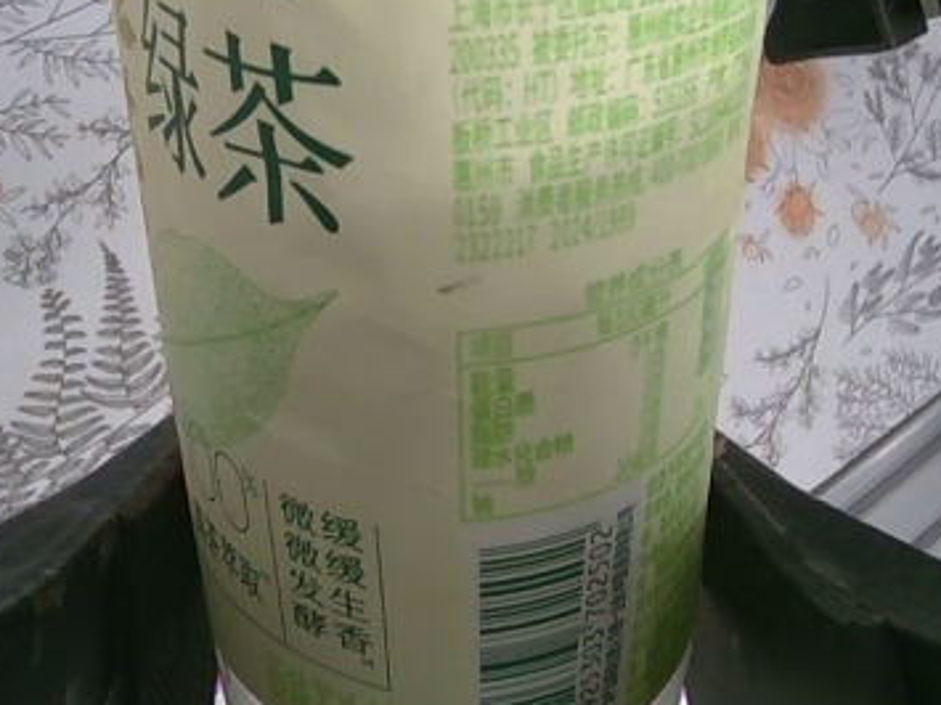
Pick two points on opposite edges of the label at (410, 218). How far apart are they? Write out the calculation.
Real size ≈ 4.8 cm
Endpoints: (147, 218), (732, 218)
Size in pixels = 732 - 147 = 585 px
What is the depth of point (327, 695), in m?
0.098
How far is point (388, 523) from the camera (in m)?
0.084
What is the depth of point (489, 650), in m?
0.091
